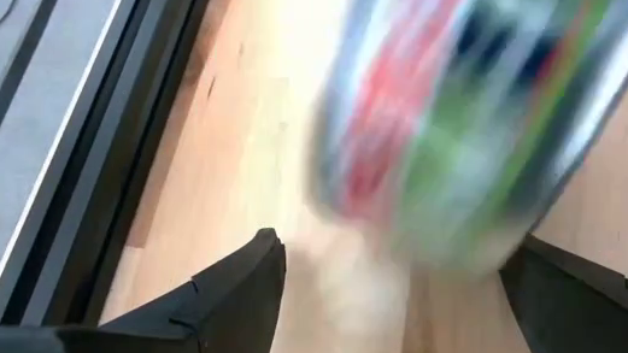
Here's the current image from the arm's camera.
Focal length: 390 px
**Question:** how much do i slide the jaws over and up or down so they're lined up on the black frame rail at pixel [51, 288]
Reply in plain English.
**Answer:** In the plane normal to the approach direction, the tool must move to align with the black frame rail at pixel [51, 288] by 9.9cm left and 1.2cm down.

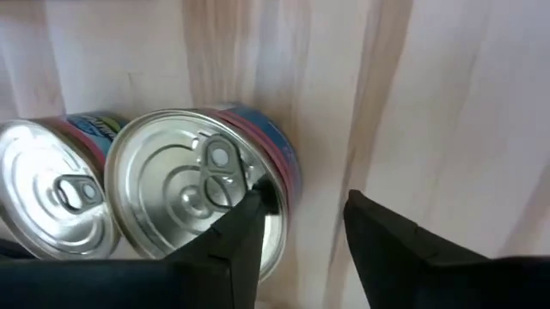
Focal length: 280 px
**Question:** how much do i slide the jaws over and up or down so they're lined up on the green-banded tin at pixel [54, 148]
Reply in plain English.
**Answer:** In the plane normal to the approach direction, the tool must move to align with the green-banded tin at pixel [54, 148] by 11.4cm left and 1.6cm up.

